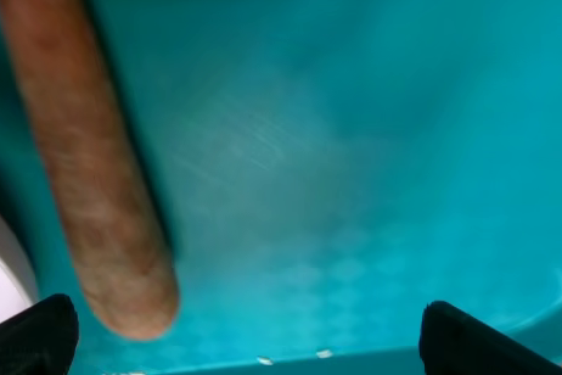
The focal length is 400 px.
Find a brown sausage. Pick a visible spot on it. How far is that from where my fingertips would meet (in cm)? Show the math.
Where the fingertips would meet: at (247, 317), depth ≈ 9.5 cm
Brown sausage: at (91, 164), depth ≈ 9.6 cm
Ahead = object depth - fingertip depth = 9.6 - 9.5 = 0.1 cm
Right of the fingertips ≈ -3.8 cm
Down from the fingertips ≈ -3.7 cm
Straight-line distance = √(ahead² + right² + down²) = √(0.1² + (-3.8)² + (-3.7)²) = 5.3 cm
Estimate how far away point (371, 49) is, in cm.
10.2
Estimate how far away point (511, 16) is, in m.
0.099
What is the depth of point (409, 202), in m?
0.136
